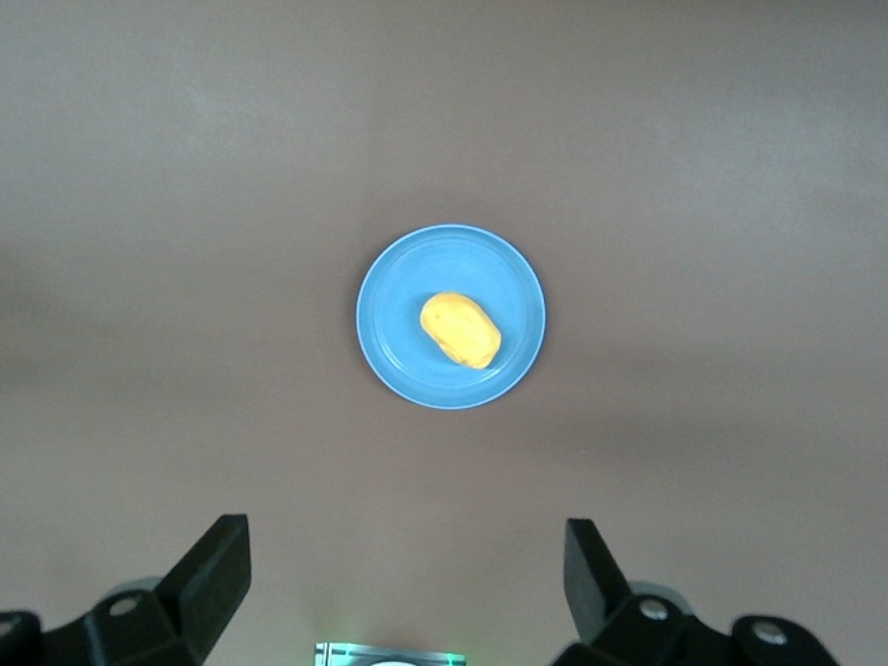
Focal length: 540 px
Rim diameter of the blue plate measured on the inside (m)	0.18 m
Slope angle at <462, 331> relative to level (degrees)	6 deg
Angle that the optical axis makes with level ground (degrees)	77 deg
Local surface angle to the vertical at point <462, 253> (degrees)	83 deg
